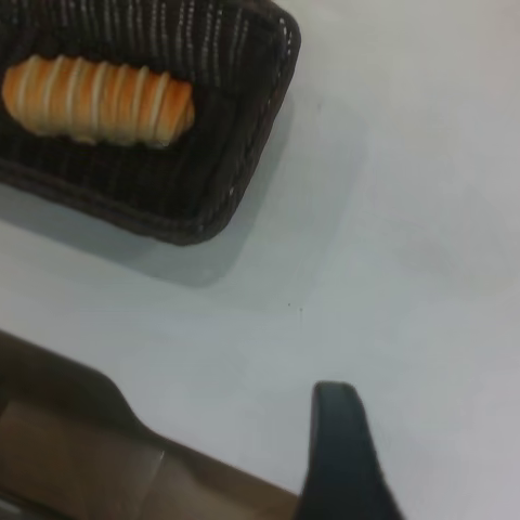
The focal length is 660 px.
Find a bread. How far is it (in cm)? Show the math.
Position in the image: (98, 100)
Edge pixels: (1, 89), (194, 115)
Size in pixels = sqrt((194 - 1)**2 + (115 - 89)**2) = 195 px
Actual size ~ 14.9 cm
Depth = focal length * actual size / size in pixels = 660 * 14.9 / 195 = 50.4 cm
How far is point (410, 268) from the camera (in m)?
0.51
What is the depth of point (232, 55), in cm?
51.3
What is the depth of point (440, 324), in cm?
49.8
